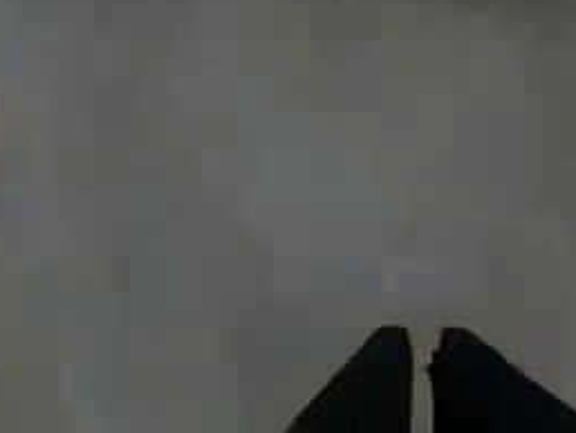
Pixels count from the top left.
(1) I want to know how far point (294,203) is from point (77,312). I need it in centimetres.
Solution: 6.0 cm
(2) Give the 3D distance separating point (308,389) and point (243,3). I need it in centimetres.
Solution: 10.0 cm
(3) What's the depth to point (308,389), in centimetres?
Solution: 17.9 cm
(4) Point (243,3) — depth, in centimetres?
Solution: 19.2 cm
